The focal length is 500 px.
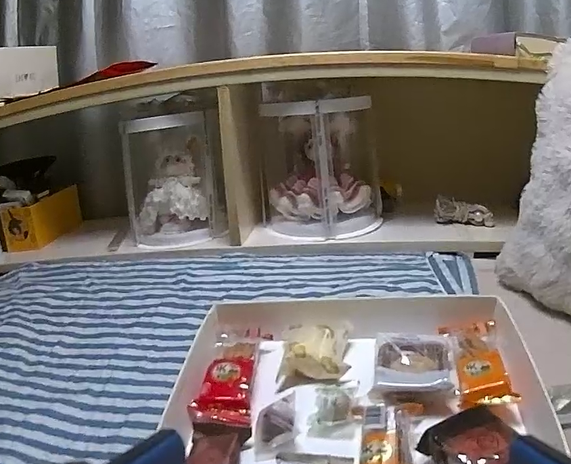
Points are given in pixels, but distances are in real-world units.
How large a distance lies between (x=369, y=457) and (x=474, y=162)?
2.435ft

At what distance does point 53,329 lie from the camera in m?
0.608

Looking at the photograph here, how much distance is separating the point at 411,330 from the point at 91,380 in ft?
1.186

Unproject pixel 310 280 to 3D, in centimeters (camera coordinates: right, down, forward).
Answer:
(3.4, 6.5, 67.9)

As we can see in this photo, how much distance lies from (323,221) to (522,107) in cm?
48.2

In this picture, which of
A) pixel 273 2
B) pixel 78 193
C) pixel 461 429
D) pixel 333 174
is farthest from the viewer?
pixel 78 193

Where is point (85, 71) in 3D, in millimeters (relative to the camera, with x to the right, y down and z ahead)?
(-456, -376, 1045)

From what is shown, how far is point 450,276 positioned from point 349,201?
0.705 feet

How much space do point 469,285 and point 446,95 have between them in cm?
45.1

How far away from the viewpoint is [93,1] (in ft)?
3.281

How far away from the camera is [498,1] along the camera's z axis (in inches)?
35.10

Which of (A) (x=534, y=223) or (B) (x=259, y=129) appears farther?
(B) (x=259, y=129)

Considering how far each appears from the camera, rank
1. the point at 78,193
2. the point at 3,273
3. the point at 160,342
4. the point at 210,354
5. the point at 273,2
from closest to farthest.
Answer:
1. the point at 210,354
2. the point at 160,342
3. the point at 3,273
4. the point at 273,2
5. the point at 78,193

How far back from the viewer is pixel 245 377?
465 millimetres

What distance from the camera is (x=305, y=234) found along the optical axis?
80.1 centimetres

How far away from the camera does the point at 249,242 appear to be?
800mm

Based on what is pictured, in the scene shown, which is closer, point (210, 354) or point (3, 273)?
point (210, 354)

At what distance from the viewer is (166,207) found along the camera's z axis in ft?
2.697

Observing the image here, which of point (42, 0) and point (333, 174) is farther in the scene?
point (42, 0)

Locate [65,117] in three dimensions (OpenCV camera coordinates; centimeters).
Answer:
(-51.4, -28.3, 108.4)

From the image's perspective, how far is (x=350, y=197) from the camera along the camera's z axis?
79.4cm

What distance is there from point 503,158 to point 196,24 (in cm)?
69.0

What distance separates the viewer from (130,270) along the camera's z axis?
0.754 meters
